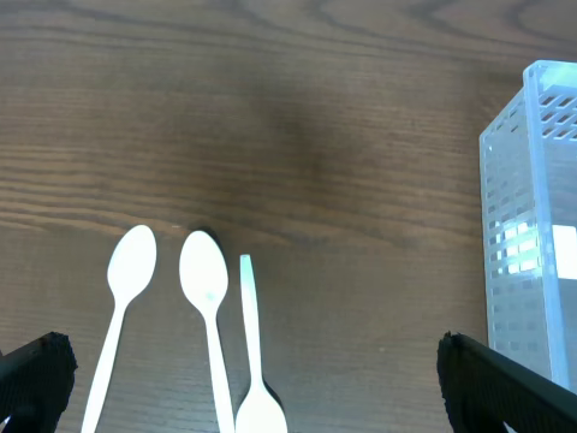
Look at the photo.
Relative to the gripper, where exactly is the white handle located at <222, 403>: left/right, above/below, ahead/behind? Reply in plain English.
0.021 meters left, 0.184 meters down and 0.131 meters forward, gripper frame.
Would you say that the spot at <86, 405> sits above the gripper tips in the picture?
No.
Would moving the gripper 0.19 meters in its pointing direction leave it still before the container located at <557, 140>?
Yes.
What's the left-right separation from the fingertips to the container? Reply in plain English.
0.272 meters right, roughly.
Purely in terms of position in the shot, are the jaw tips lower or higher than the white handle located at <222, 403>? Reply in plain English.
The jaw tips are higher in the shot.
